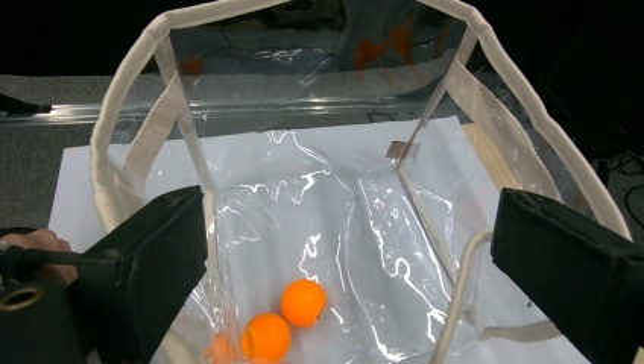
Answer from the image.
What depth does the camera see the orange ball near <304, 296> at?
~28.7 centimetres
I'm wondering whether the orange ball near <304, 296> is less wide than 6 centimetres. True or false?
True
